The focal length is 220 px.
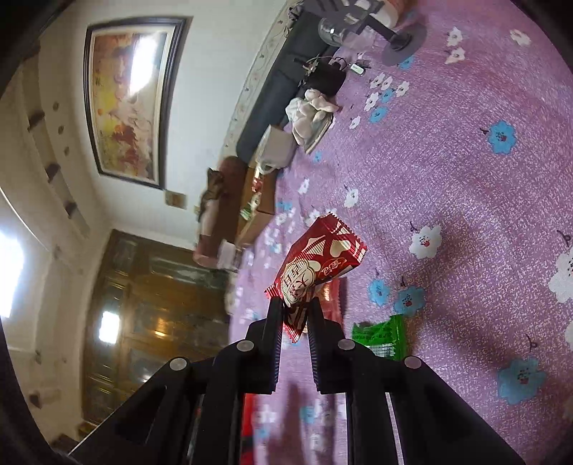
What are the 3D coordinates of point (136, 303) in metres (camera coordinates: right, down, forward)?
(-2.313, 0.838, 2.583)

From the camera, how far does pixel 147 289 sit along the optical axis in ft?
9.00

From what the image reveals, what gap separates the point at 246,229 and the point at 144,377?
10.793 ft

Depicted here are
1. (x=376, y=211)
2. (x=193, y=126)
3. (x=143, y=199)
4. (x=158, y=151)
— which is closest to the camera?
(x=376, y=211)

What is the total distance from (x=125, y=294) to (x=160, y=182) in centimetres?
181.4

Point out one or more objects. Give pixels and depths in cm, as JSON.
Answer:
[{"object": "red-and-white candy packet", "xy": [315, 264], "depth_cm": 11.1}, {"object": "green packet", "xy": [381, 338], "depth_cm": 12.0}]

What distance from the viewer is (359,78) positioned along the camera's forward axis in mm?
232

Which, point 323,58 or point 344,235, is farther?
point 323,58

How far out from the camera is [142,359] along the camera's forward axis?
2315mm

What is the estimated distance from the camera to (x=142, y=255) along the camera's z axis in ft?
9.47

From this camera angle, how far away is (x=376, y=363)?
0.222ft

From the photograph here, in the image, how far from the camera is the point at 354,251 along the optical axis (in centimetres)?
10.4

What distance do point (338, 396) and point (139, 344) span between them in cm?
342.2

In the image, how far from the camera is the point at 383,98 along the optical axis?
0.589ft

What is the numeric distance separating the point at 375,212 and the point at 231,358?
149 mm

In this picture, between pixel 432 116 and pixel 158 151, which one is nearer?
pixel 432 116

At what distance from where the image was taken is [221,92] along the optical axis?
1288 mm

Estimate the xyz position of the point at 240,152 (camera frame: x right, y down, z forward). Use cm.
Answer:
(-40.7, -73.6, 158.5)
